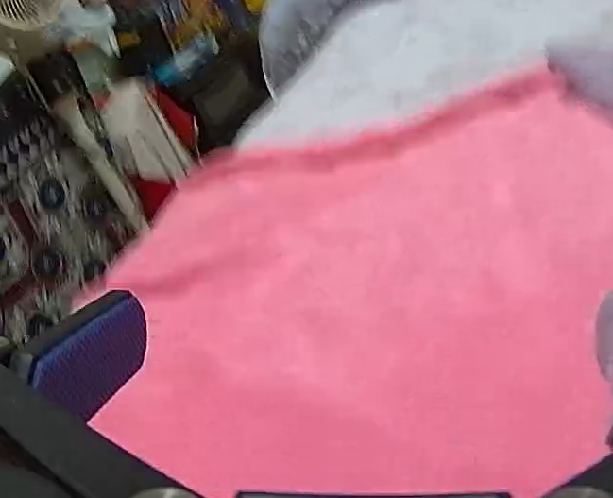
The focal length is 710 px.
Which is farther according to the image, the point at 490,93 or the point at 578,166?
the point at 490,93

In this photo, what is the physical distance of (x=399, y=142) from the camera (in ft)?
1.632

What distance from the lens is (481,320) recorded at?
0.942 ft

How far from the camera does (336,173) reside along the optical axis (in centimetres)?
50.0

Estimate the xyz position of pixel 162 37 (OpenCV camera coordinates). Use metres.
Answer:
(-0.382, -0.540, 1.769)

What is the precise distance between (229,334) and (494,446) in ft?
0.570

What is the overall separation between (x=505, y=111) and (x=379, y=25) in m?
0.443

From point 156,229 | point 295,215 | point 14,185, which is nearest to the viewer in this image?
point 295,215

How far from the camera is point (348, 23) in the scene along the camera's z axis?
947 mm

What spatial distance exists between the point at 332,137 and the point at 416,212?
19.9cm

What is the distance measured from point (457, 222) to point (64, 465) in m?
0.314

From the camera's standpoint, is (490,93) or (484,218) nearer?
(484,218)

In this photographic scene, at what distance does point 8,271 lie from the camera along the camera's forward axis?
130.7 cm

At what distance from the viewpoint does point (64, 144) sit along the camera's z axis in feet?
4.814

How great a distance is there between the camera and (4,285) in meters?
1.289

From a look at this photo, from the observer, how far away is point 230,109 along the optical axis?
1.948 meters

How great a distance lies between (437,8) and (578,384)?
0.675 meters

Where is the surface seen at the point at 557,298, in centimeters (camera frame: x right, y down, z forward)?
(10.0, 2.2, 27.4)

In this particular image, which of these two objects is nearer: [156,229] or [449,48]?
[156,229]

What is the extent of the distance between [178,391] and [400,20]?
0.642 metres

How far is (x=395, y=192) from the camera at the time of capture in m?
0.434

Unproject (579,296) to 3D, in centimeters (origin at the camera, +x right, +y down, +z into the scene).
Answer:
(10.8, 2.1, 26.9)

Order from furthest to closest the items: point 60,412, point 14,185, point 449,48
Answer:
point 14,185, point 449,48, point 60,412
